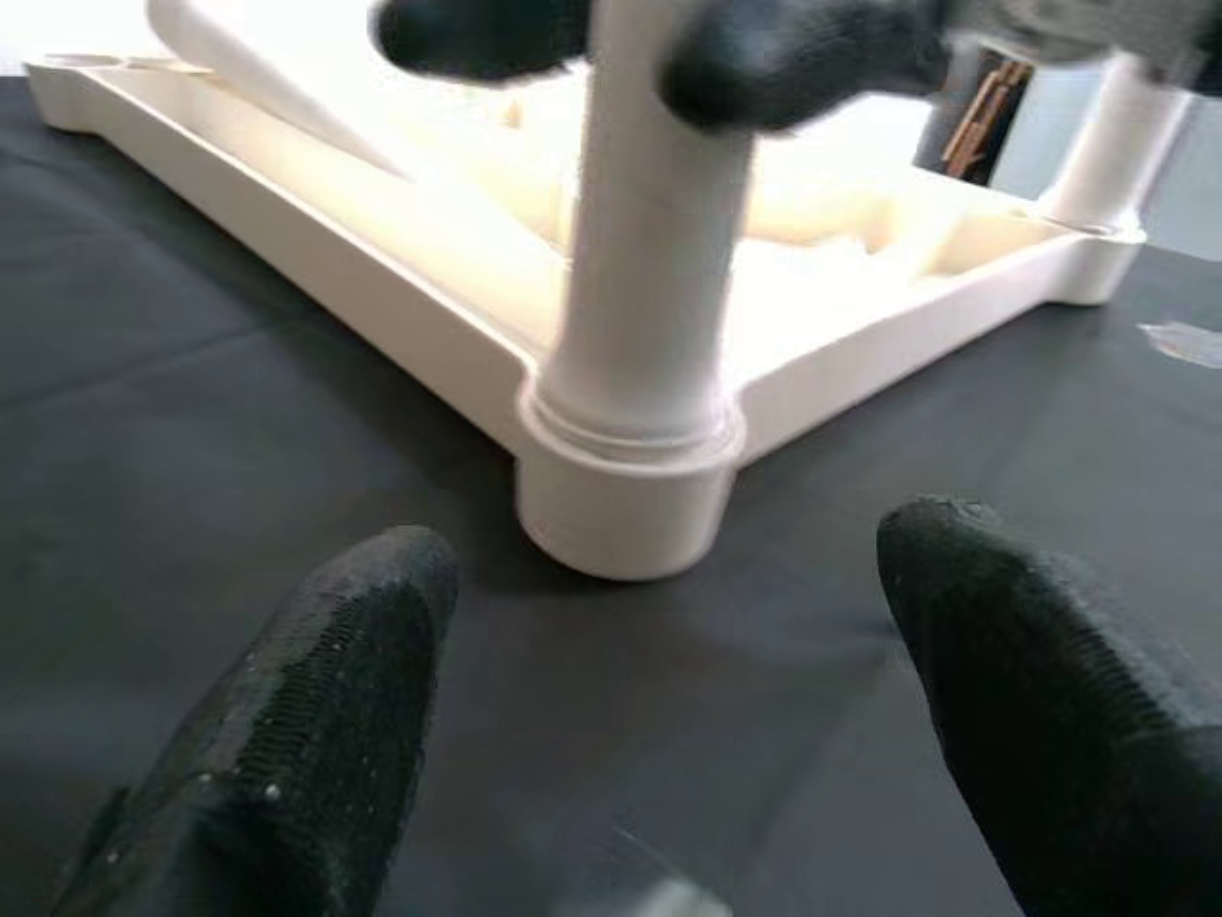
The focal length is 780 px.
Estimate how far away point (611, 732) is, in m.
0.165
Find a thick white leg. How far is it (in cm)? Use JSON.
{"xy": [1096, 195], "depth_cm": 39.9}
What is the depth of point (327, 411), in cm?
25.0
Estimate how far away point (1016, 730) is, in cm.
7.2
